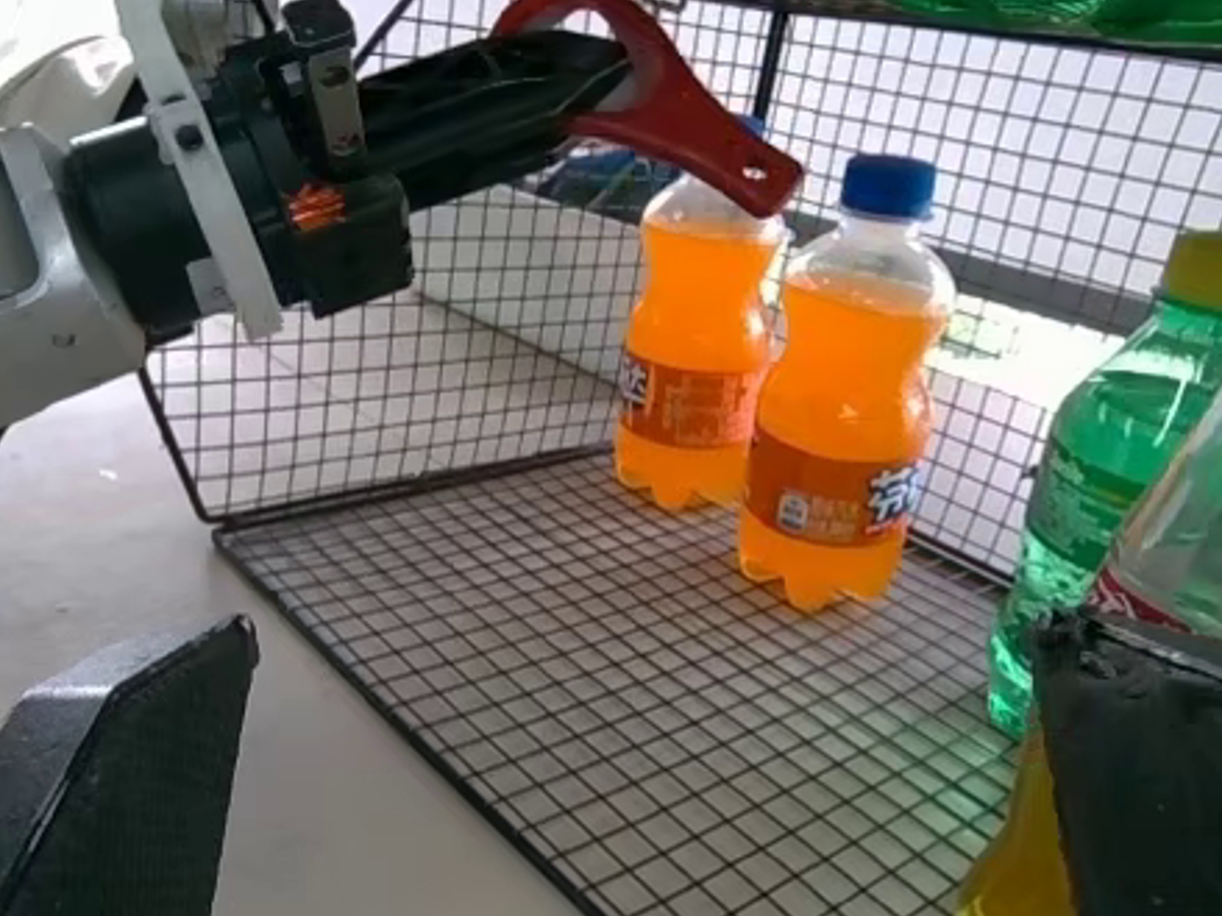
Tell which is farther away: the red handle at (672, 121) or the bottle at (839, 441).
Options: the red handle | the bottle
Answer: the bottle
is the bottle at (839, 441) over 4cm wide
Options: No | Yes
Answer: Yes
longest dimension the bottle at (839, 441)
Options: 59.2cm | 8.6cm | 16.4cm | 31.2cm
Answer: 16.4cm
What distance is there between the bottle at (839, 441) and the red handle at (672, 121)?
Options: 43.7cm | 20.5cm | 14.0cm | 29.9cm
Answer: 14.0cm
